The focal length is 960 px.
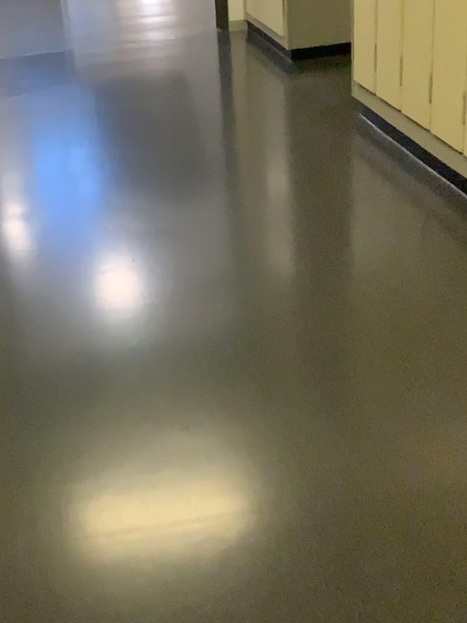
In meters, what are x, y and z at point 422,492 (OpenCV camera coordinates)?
(0.44, 0.42, 2.32)

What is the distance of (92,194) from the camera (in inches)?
167

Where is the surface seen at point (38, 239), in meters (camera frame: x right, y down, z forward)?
(-0.79, -0.29, 3.82)

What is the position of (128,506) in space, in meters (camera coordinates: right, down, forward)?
(-0.25, 0.47, 2.33)

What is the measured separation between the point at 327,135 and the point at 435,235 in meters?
1.38

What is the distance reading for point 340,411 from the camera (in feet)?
8.69

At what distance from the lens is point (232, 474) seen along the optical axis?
243cm

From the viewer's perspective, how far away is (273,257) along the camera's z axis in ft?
11.7

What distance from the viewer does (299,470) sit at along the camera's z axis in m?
2.42

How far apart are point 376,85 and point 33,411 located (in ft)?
8.99

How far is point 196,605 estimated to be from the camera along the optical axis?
2025mm

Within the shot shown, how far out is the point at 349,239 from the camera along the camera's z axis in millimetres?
3651

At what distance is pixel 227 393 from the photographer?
277cm

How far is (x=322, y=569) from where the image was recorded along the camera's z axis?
82.9 inches
